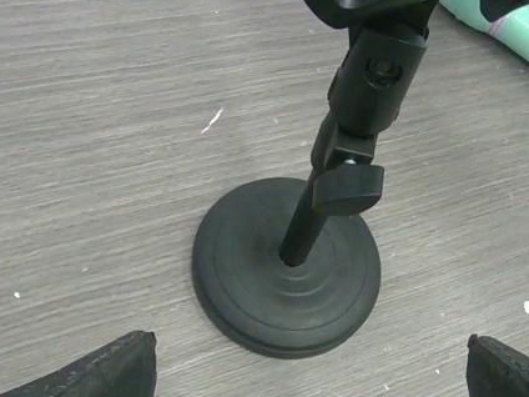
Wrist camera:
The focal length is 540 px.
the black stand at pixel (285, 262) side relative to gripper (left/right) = left
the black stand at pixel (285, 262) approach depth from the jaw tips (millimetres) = 119
